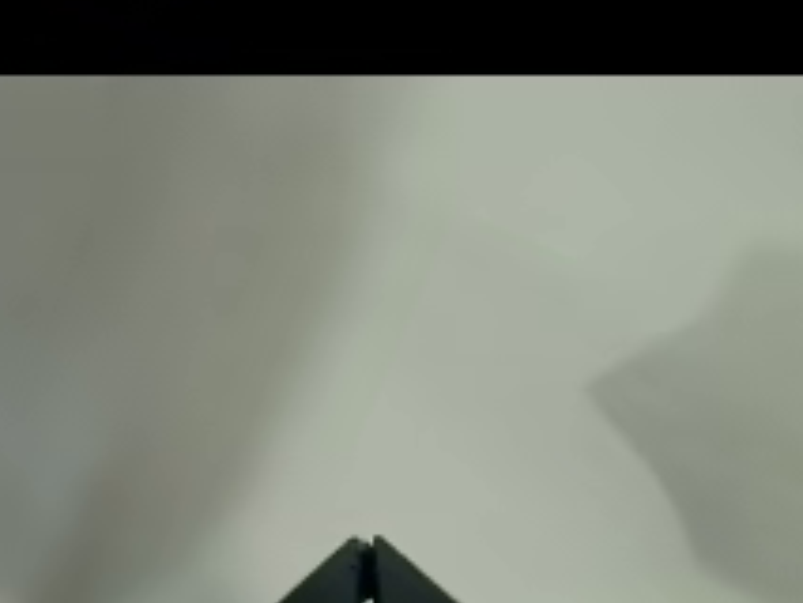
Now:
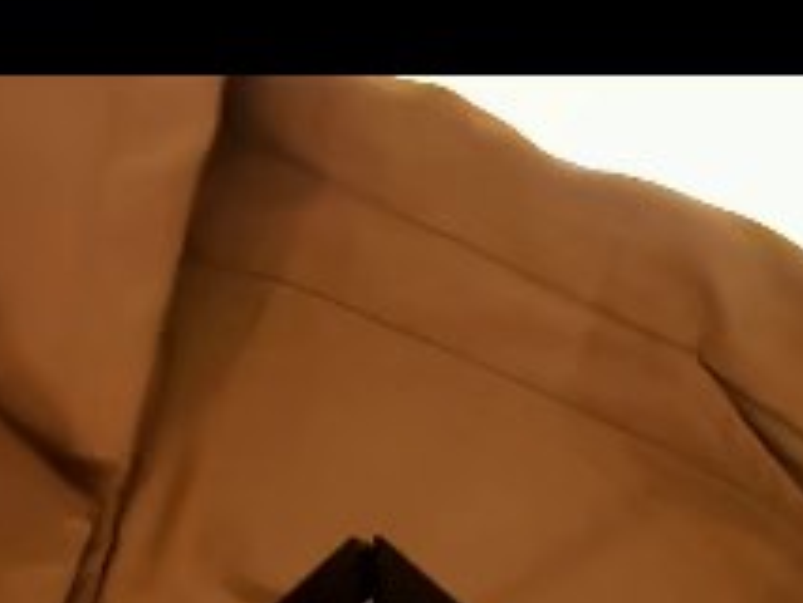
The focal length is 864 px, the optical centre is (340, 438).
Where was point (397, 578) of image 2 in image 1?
on the gripper
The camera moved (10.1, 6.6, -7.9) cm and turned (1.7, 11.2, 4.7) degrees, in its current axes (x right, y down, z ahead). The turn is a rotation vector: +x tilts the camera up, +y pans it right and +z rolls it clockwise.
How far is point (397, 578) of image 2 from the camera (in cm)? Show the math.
In image 1: it moves with the camera, so can't triangulate
Depth by eye ≈ 14.5 cm
